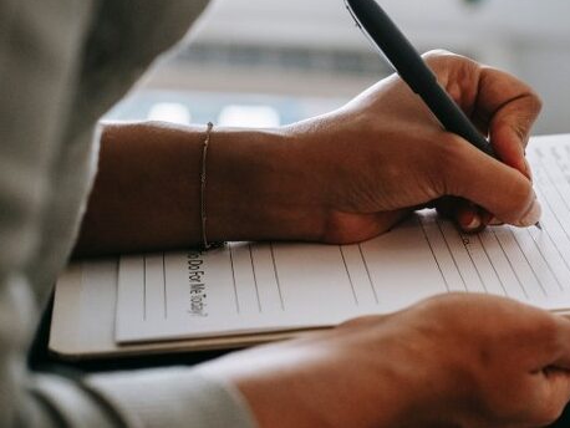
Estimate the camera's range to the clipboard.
roughly 63.4 cm
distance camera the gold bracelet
roughly 66.7 cm
